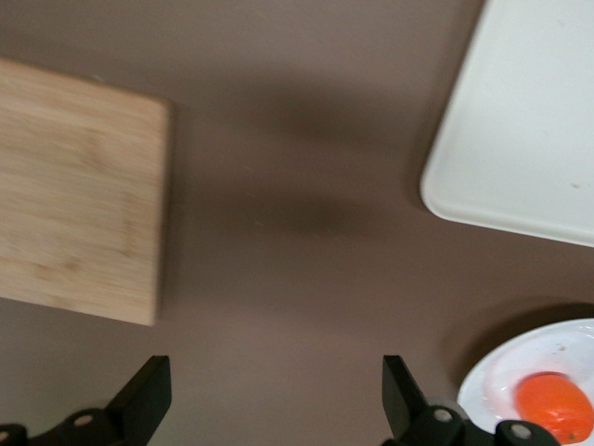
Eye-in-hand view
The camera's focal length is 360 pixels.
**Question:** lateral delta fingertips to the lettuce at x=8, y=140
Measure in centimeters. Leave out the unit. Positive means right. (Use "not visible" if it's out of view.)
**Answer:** not visible

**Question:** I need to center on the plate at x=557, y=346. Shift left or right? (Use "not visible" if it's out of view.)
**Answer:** right

